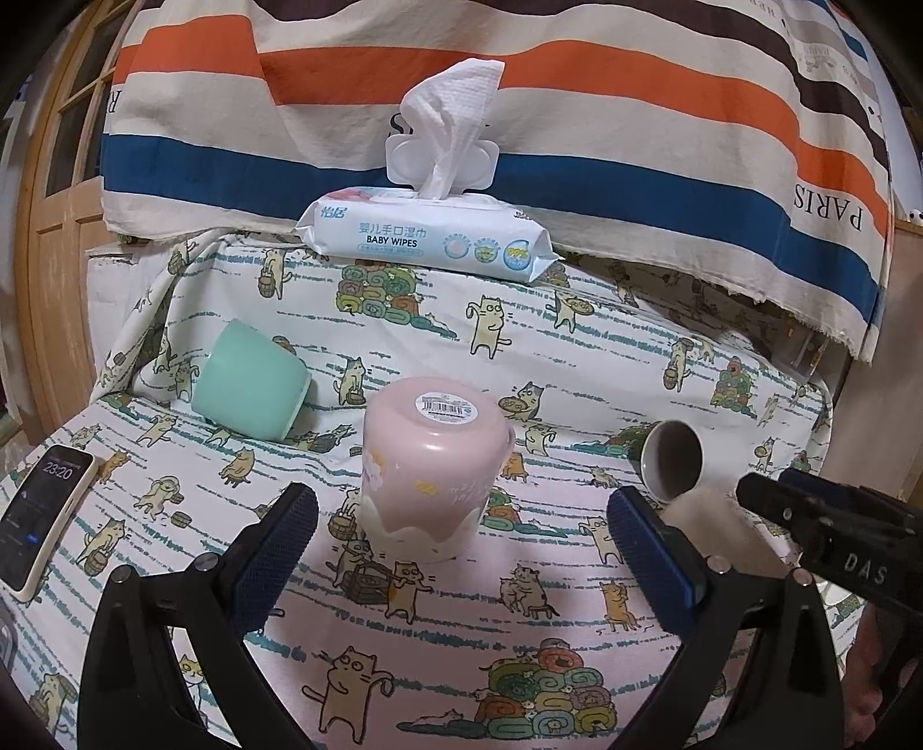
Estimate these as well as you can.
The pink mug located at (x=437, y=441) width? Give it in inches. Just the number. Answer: 3
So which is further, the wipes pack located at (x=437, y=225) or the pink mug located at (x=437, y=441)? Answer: wipes pack
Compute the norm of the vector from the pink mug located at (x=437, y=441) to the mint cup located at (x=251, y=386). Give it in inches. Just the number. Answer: 7
